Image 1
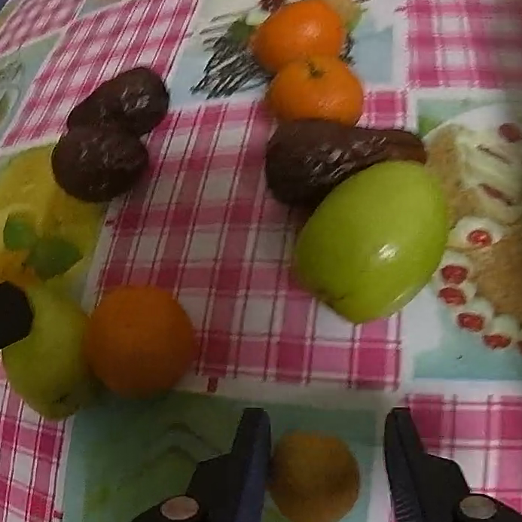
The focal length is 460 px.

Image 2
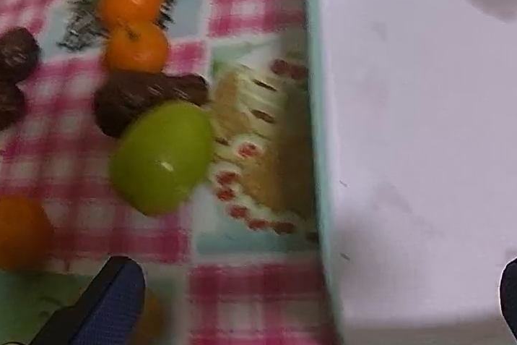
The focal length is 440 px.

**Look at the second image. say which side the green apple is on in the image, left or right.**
left

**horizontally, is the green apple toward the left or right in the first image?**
right

